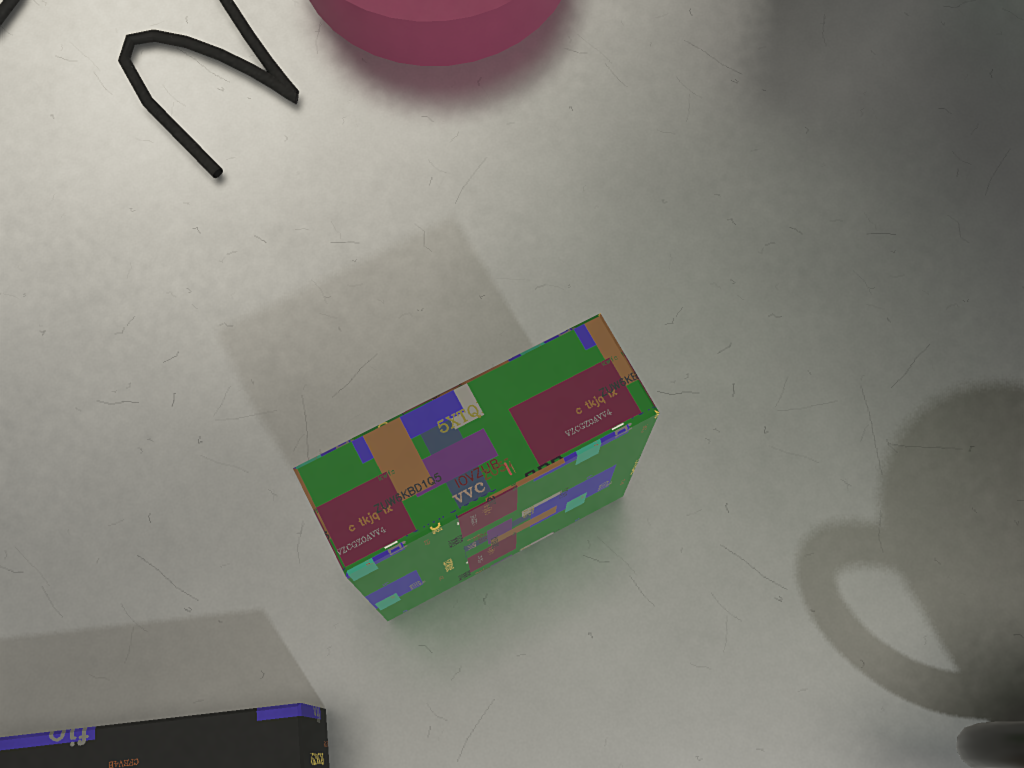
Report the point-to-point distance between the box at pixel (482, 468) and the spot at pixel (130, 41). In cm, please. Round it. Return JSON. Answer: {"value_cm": 21}
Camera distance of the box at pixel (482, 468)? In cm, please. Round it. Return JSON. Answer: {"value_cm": 25}
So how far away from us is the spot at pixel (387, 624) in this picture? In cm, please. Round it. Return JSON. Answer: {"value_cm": 32}
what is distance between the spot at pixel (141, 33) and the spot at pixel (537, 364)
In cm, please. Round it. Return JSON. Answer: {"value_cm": 20}
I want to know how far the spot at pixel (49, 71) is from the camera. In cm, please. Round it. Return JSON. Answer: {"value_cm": 37}
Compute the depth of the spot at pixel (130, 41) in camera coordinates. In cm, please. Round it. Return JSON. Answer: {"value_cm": 37}
